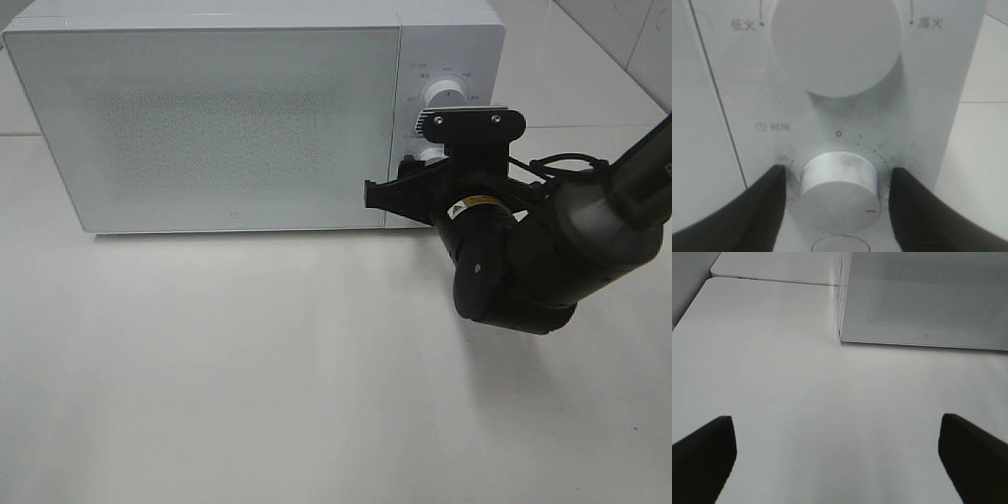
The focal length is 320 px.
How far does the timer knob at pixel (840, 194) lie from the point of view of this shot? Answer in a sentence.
Its depth is about 11.2cm.

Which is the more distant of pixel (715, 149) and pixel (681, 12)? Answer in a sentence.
It's pixel (715, 149).

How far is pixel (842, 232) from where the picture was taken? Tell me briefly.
Close to 12.4cm.

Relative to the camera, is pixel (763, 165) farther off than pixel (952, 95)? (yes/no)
Yes

